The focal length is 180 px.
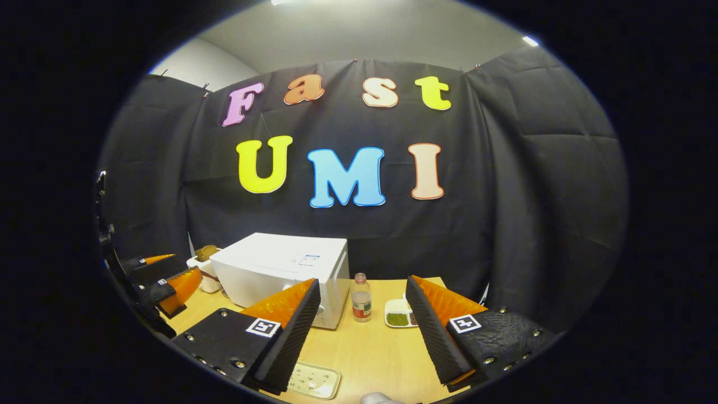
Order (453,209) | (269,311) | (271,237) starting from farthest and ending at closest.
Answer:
(453,209), (271,237), (269,311)

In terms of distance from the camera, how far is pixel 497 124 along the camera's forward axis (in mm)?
587

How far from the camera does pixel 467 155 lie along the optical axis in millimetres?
757

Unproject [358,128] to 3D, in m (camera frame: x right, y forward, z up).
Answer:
(-0.008, 0.760, 0.406)

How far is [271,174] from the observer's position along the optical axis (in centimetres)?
78.8

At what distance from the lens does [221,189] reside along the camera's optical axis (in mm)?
773

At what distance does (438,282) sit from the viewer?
2.195 ft

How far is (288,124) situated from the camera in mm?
756

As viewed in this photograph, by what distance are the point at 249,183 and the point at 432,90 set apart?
1121 millimetres

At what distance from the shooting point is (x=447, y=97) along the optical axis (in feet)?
2.376

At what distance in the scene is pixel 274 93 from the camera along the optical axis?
0.727 m

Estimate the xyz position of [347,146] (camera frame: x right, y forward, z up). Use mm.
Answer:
(-56, 773, 306)

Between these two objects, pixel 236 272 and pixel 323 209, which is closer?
pixel 236 272

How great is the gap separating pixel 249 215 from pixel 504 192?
1225 millimetres

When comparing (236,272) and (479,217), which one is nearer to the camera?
(236,272)

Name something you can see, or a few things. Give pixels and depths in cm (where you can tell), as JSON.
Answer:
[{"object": "small bottle", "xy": [361, 305], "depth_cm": 43.6}, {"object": "pale tray", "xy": [312, 380]}]

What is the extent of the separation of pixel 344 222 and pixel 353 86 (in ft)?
2.567

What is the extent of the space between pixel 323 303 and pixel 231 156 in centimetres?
92.5
